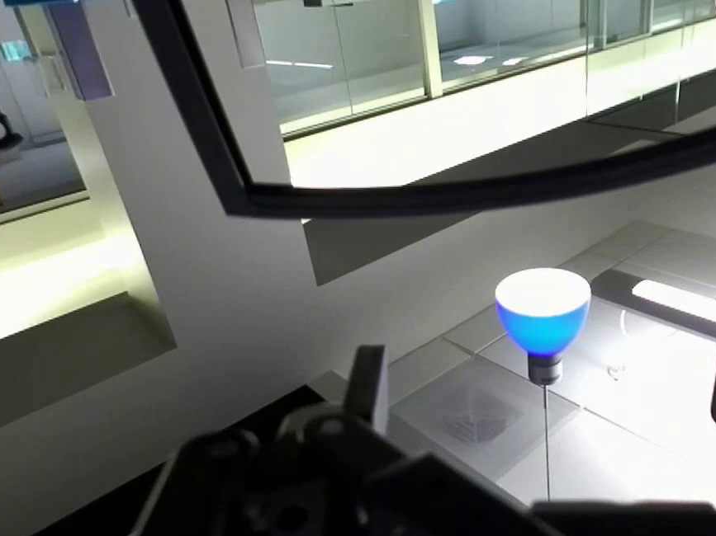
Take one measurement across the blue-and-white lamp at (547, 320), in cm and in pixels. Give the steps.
True size: about 18.4 cm
Edges: (512, 338), (589, 301)
Size in pixels = sqrt((589 - 512)^2 + (338 - 301)^2) = 85 px
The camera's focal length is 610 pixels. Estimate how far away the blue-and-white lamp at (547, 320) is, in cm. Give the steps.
Depth = focal length * true size / size in pixels = 610 * 18.4 / 85 = 132.0 cm
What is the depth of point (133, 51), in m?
1.699
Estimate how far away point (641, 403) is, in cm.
226.4
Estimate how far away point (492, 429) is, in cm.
228.8
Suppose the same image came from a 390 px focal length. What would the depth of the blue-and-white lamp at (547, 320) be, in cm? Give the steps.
Depth = focal length * true size / size in pixels = 390 * 18.4 / 85 = 84.4 cm
